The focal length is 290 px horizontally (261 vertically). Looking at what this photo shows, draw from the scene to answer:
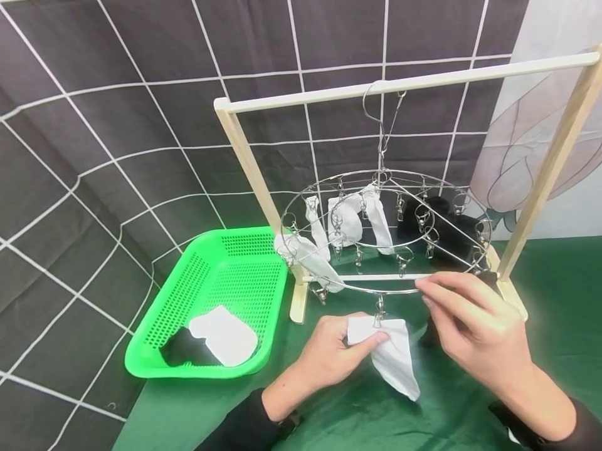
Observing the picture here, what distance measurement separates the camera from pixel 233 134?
0.40m

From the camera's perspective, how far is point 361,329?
37.3cm

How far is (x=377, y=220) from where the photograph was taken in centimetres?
61.7

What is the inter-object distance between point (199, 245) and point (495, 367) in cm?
63.3

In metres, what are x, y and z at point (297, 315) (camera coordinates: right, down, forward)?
(-0.006, 0.205, 0.603)

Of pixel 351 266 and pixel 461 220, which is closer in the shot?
pixel 461 220

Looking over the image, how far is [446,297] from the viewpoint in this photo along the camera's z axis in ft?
0.97

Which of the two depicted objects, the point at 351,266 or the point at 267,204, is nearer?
the point at 267,204

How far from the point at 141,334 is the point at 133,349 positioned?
33 mm

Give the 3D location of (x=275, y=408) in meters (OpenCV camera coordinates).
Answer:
(-0.031, 0.252, 0.366)

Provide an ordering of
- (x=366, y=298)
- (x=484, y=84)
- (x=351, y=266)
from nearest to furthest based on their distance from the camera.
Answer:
(x=484, y=84)
(x=366, y=298)
(x=351, y=266)

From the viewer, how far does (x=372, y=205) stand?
0.59m

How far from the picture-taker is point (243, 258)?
784mm

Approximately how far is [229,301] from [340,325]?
407mm

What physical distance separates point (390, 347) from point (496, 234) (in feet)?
1.41

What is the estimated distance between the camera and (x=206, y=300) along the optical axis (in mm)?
690

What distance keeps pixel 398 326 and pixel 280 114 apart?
412 mm

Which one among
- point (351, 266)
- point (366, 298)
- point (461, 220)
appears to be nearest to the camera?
point (461, 220)

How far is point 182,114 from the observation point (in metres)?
0.53

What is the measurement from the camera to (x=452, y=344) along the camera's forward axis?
0.958ft

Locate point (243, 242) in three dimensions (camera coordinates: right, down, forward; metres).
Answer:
(-0.148, 0.049, 0.780)

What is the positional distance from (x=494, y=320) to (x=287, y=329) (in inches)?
15.95
